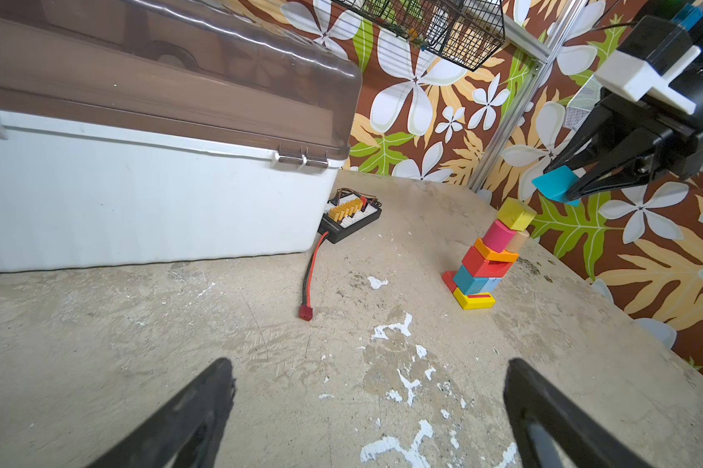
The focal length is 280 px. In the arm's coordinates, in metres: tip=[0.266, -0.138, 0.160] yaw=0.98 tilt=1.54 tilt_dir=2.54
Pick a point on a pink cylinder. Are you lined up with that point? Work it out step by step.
Pink cylinder: pixel (500, 235)
Spot straight below the gripper: below the image
Offset right in the image ≈ 0.196 m
Offset up in the image ≈ 0.241 m
Image right, in the arm's axes = (cos(yaw), sin(yaw)) = (cos(0.98), sin(0.98)) = (0.557, 0.830)
Image up, in the arm's axes = (-sin(yaw), cos(yaw)) = (-0.830, 0.557)
Move = offset right * image right + offset up * image up = 0.196 * (0.557, 0.830) + 0.241 * (-0.830, 0.557) = (-0.091, 0.297) m
New position = tip + move = (0.266, -0.138) + (-0.091, 0.297) = (0.175, 0.159) m
Distance to move = sqrt((-0.091)^2 + 0.297^2) = 0.311 m
Lined up (within 0.02 m)? 0.311 >= 0.02, so no
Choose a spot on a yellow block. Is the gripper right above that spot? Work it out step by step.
Yellow block: pixel (516, 214)
Spot straight below the gripper: below the image
Offset right in the image ≈ 0.202 m
Offset up in the image ≈ 0.244 m
Image right, in the arm's axes = (cos(yaw), sin(yaw)) = (cos(0.98), sin(0.98)) = (0.557, 0.830)
Image up, in the arm's axes = (-sin(yaw), cos(yaw)) = (-0.830, 0.557)
Move = offset right * image right + offset up * image up = 0.202 * (0.557, 0.830) + 0.244 * (-0.830, 0.557) = (-0.090, 0.304) m
New position = tip + move = (0.266, -0.138) + (-0.090, 0.304) = (0.176, 0.166) m
Distance to move = sqrt((-0.090)^2 + 0.304^2) = 0.317 m
Lined up (within 0.02 m)? 0.317 >= 0.02, so no
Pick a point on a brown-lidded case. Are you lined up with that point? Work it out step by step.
Brown-lidded case: pixel (126, 52)
Spot straight below the gripper: below the image
Offset right in the image ≈ -0.178 m
Offset up in the image ≈ 0.150 m
Image right, in the arm's axes = (cos(yaw), sin(yaw)) = (cos(0.98), sin(0.98)) = (0.557, 0.830)
Image up, in the arm's axes = (-sin(yaw), cos(yaw)) = (-0.830, 0.557)
Move = offset right * image right + offset up * image up = -0.178 * (0.557, 0.830) + 0.150 * (-0.830, 0.557) = (-0.224, -0.064) m
New position = tip + move = (0.266, -0.138) + (-0.224, -0.064) = (0.042, -0.202) m
Distance to move = sqrt((-0.224)^2 + (-0.064)^2) = 0.233 m
Lined up (within 0.02 m)? 0.233 >= 0.02, so no
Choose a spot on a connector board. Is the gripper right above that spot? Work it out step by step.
Connector board: pixel (339, 223)
Spot straight below the gripper: below the image
Offset right in the image ≈ 0.004 m
Offset up in the image ≈ 0.314 m
Image right, in the arm's axes = (cos(yaw), sin(yaw)) = (cos(0.98), sin(0.98)) = (0.557, 0.830)
Image up, in the arm's axes = (-sin(yaw), cos(yaw)) = (-0.830, 0.557)
Move = offset right * image right + offset up * image up = 0.004 * (0.557, 0.830) + 0.314 * (-0.830, 0.557) = (-0.258, 0.178) m
New position = tip + move = (0.266, -0.138) + (-0.258, 0.178) = (0.008, 0.040) m
Distance to move = sqrt((-0.258)^2 + 0.178^2) = 0.313 m
Lined up (within 0.02 m)? 0.313 >= 0.02, so no
